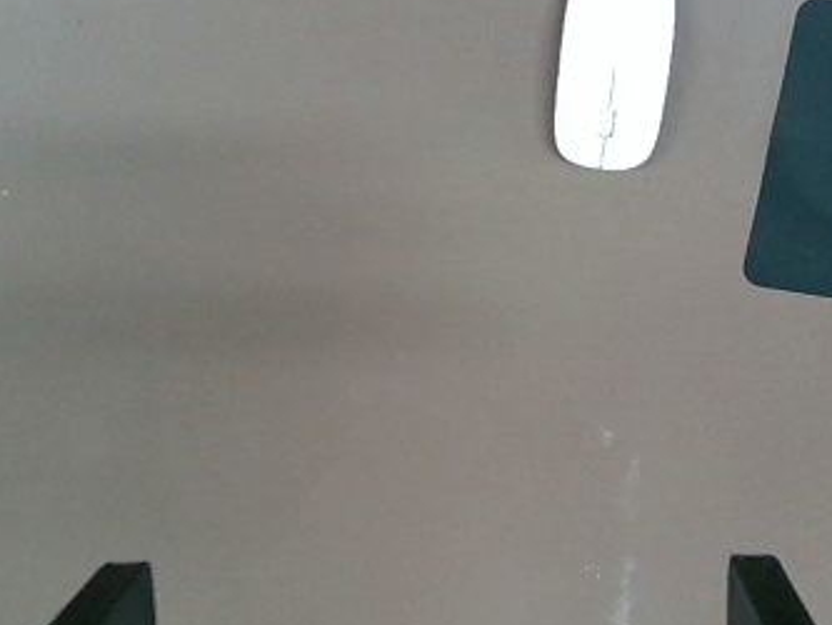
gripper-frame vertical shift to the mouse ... 10.8cm up
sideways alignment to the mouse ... 6.6cm right
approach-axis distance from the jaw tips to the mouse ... 36.4cm
